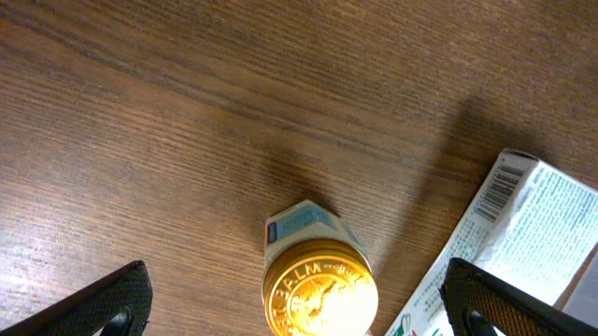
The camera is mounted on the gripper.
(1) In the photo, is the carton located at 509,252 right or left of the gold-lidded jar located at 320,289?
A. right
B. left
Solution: A
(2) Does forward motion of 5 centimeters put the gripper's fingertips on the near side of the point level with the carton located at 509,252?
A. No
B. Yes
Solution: A
